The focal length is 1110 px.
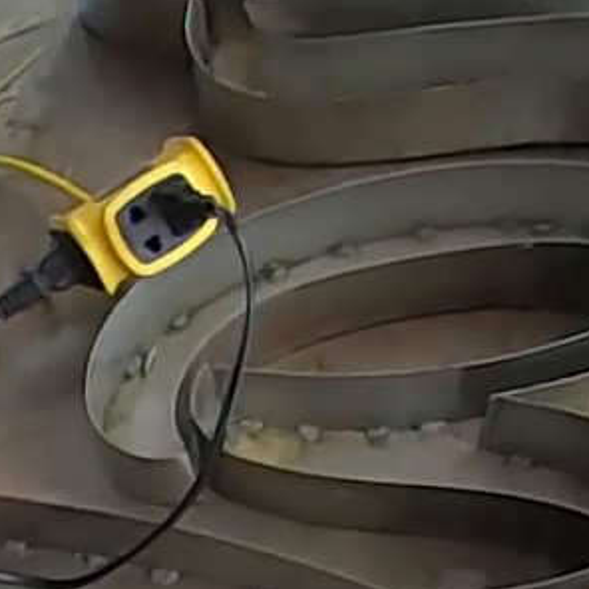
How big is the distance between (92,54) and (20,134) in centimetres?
7.5

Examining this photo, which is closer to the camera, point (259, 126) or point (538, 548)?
point (538, 548)

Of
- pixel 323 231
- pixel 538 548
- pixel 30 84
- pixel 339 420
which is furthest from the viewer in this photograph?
pixel 30 84

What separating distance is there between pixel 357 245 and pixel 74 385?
17.4cm

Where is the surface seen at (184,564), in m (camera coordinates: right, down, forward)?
(-0.050, 0.121, 0.494)

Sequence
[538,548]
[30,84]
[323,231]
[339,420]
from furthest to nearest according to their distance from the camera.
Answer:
[30,84] > [323,231] > [339,420] > [538,548]

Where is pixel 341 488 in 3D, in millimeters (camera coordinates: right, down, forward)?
(20, 85, 484)

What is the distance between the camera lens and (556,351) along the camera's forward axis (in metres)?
0.52

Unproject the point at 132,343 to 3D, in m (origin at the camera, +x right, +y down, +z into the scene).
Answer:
(-0.085, 0.026, 0.574)

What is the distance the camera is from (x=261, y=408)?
546 mm

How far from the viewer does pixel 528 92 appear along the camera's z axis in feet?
2.13

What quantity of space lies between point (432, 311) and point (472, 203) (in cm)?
6.8

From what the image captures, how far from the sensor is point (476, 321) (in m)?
0.60

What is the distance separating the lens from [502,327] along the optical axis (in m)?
0.60

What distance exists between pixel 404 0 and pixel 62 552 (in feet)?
1.25

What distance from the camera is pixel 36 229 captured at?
0.62 meters

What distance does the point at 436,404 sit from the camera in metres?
0.54

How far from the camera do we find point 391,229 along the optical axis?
618mm

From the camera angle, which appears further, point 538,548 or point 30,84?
point 30,84

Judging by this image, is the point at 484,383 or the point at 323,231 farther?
the point at 323,231

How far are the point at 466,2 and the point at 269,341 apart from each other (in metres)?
0.24

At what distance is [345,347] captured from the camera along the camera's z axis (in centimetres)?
58.9

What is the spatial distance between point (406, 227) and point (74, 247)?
0.19 m
